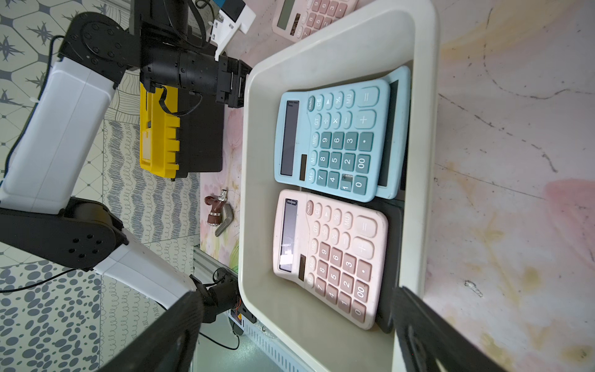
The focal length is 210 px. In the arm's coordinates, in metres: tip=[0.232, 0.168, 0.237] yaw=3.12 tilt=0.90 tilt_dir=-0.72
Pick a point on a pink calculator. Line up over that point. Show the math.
Pink calculator: at (329, 239)
Spot straight below the gripper: (422, 235)
Gap right in the picture: about -0.078 m
Gap up in the picture: about -0.004 m
Picture right, in the arm's axes = (cos(yaw), sin(yaw)) = (cos(3.12), sin(3.12)) = (-1.000, 0.022)
Picture up, in the arm's axes = (-sin(yaw), cos(yaw)) = (-0.022, -1.000)
Move = gap right * picture right + gap up * picture up = -0.078 * (-1.000, 0.022) + (-0.004) * (-0.022, -1.000) = (0.078, 0.002) m
Goal = tip + move = (0.232, 0.168) + (0.078, 0.002) = (0.310, 0.170) m
Distance to move = sqrt(0.078^2 + 0.002^2) = 0.078 m
Lined up to begin with (within 0.02 m)? 0.078 >= 0.02, so no
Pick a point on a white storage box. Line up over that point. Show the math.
White storage box: at (387, 35)
Spot straight below the gripper: (422, 235)
Gap right in the picture: about 0.009 m, after correcting for the viewing angle (in raw pixels, the point is left of the landing spot)
Gap up in the picture: about 0.165 m
Picture right, in the arm's axes = (cos(yaw), sin(yaw)) = (cos(3.12), sin(3.12)) = (-1.000, 0.022)
Picture up, in the arm's axes = (-sin(yaw), cos(yaw)) = (-0.022, -1.000)
Move = gap right * picture right + gap up * picture up = 0.009 * (-1.000, 0.022) + 0.165 * (-0.022, -1.000) = (-0.013, -0.165) m
Goal = tip + move = (0.232, 0.168) + (-0.013, -0.165) = (0.219, 0.003) m
Distance to move = sqrt((-0.013)^2 + (-0.165)^2) = 0.166 m
Lined up to begin with (within 0.02 m)? 0.166 >= 0.02, so no
